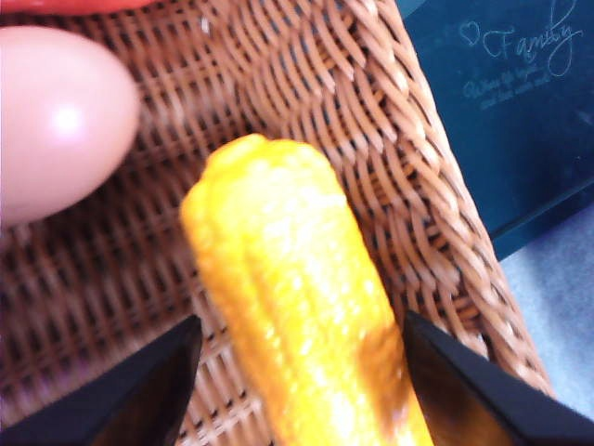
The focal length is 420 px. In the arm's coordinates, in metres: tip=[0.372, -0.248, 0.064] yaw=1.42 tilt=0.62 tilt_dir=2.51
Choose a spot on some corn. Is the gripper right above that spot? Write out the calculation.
Corn: pixel (297, 308)
Spot straight below the gripper: (307, 324)
Error right in the picture ≈ -0.009 m
Error up in the picture ≈ 0.006 m
Picture right, in the arm's axes = (cos(yaw), sin(yaw)) = (cos(1.42), sin(1.42)) = (0.150, 0.989)
Picture up, in the arm's axes = (-sin(yaw), cos(yaw)) = (-0.989, 0.150)
Move = error right · picture right + error up · picture up = -0.009 · (0.150, 0.989) + 0.006 · (-0.989, 0.150) = (-0.007, -0.008) m
Goal = tip + move = (0.372, -0.248) + (-0.007, -0.008) = (0.365, -0.256) m
Distance to move = √((-0.007)² + (-0.008)²) = 0.011 m
Lined up (within 0.02 m)? 0.011 < 0.02, so yes
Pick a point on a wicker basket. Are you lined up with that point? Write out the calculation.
Wicker basket: pixel (399, 186)
Spot straight below the gripper: (307, 324)
Error right in the picture ≈ 0.022 m
Error up in the picture ≈ 0.039 m
Picture right, in the arm's axes = (cos(yaw), sin(yaw)) = (cos(1.42), sin(1.42)) = (0.150, 0.989)
Picture up, in the arm's axes = (-sin(yaw), cos(yaw)) = (-0.989, 0.150)
Move = error right · picture right + error up · picture up = 0.022 · (0.150, 0.989) + 0.039 · (-0.989, 0.150) = (-0.035, 0.028) m
Goal = tip + move = (0.372, -0.248) + (-0.035, 0.028) = (0.337, -0.220) m
Distance to move = √((-0.035)² + 0.028²) = 0.045 m
Lined up (within 0.02 m)? 0.045 ≥ 0.02, so no
